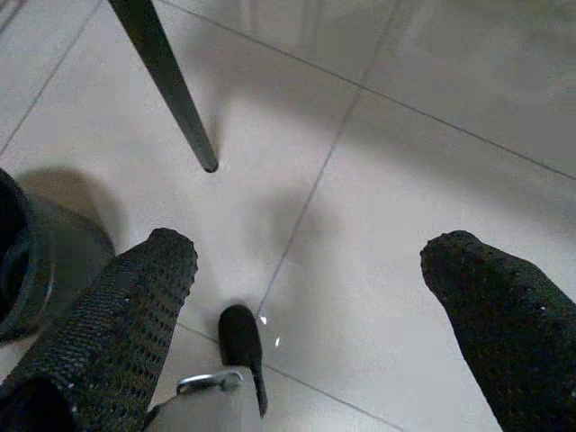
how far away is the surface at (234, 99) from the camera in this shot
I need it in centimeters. 68.5
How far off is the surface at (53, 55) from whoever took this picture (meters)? 0.701
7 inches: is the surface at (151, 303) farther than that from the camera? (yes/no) No.
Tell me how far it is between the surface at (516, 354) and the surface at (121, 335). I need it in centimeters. 7.1
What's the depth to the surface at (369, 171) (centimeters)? 67.3
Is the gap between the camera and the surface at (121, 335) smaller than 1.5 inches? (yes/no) No.
